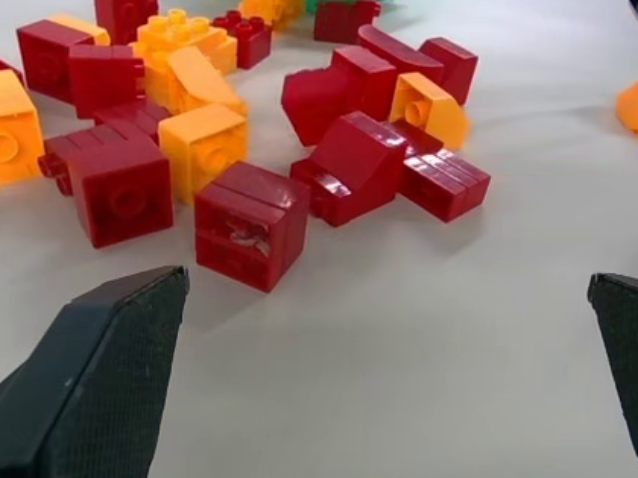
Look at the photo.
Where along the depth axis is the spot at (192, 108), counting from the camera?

0.280 m

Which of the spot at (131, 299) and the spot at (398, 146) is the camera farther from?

The spot at (398, 146)

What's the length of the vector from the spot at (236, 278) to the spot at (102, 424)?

0.160 m

